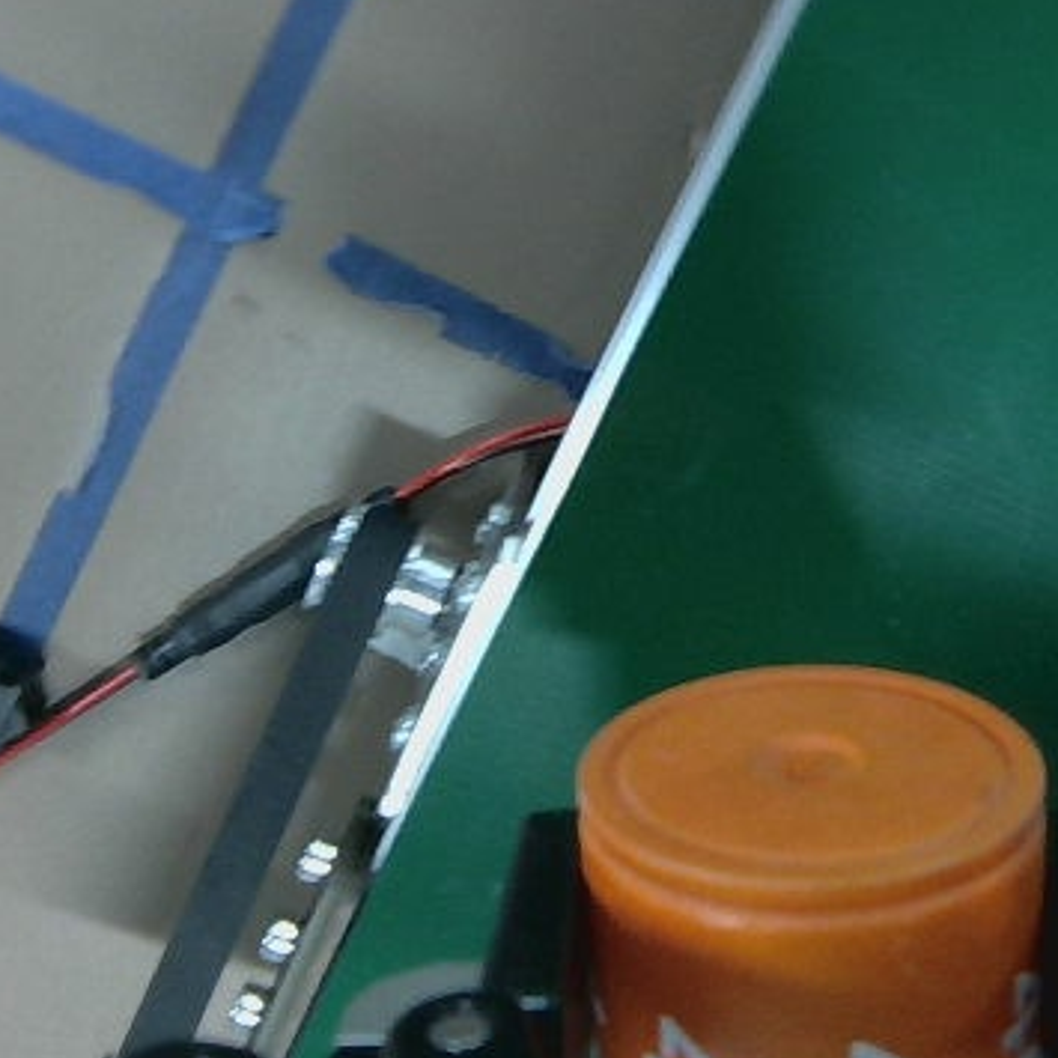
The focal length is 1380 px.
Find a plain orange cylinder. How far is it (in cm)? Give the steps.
Pixel: (815, 838)
Endpoints: (588, 885), (1041, 885)
Apparent size = 1041 - 588 = 453 px
Actual size: about 4.3 cm
Depth = focal length * actual size / apparent size = 1380 * 4.3 / 453 = 13.1 cm
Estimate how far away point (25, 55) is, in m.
0.253
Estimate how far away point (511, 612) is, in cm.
20.5
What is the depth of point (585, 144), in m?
0.266
